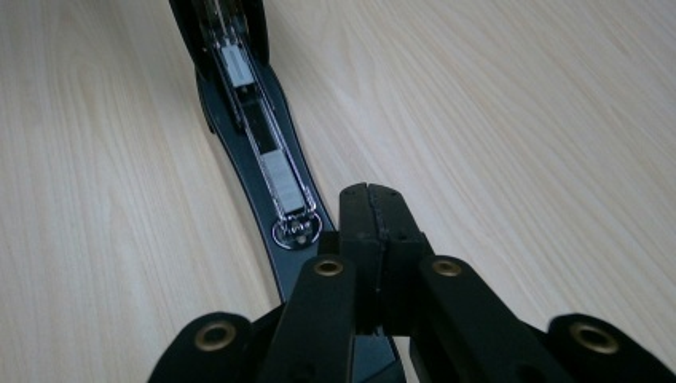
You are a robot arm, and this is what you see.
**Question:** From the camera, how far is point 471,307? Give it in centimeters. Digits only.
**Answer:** 6.1

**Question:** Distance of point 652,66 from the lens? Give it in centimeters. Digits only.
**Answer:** 30.0

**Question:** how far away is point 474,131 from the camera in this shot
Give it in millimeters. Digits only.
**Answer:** 252

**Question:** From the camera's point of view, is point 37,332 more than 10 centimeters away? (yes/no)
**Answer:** yes

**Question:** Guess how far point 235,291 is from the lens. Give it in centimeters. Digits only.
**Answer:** 19.3

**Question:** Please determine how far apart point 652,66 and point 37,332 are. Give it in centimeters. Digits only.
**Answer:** 47.9

